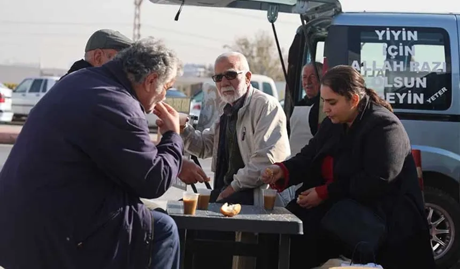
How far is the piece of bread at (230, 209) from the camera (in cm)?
330.1
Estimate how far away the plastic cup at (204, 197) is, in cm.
353.1
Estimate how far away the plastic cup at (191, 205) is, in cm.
329.7
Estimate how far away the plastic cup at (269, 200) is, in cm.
359.4
